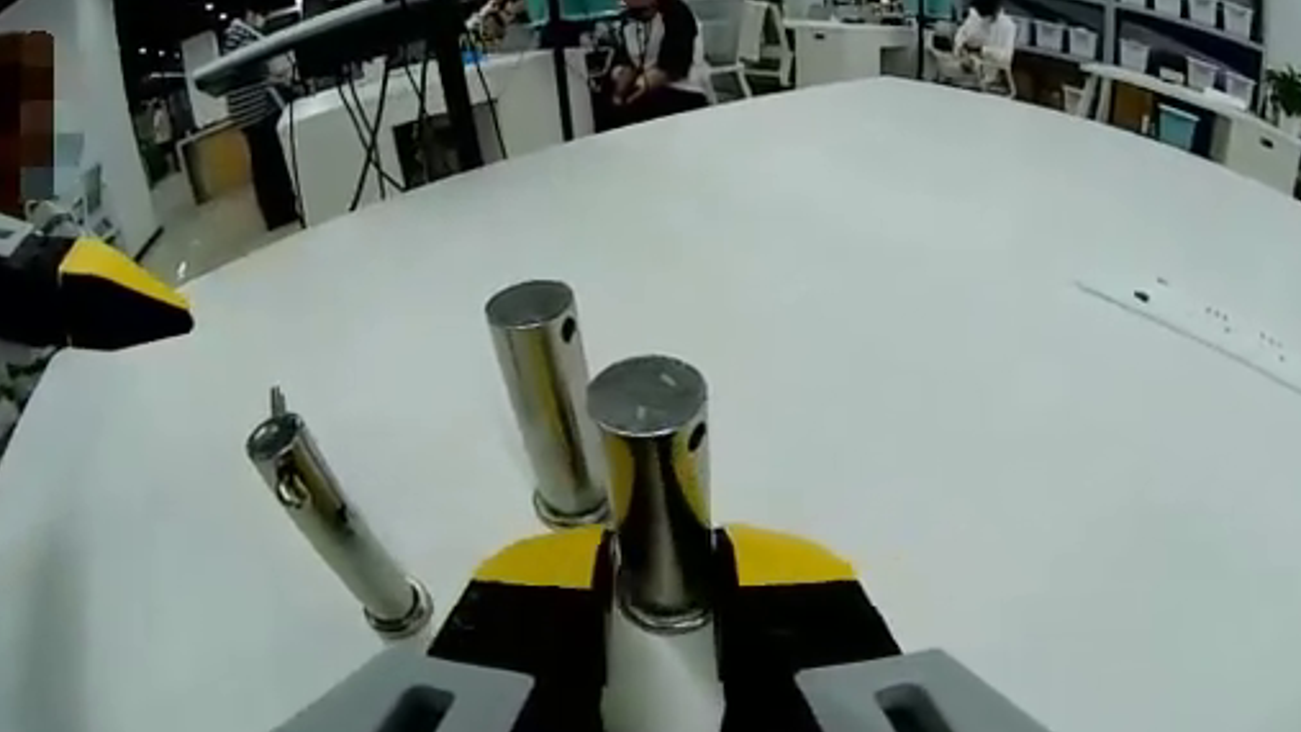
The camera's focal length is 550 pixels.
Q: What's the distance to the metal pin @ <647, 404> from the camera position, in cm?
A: Roughly 8.4 centimetres.
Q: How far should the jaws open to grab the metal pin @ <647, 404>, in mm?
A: Roughly 16 millimetres.
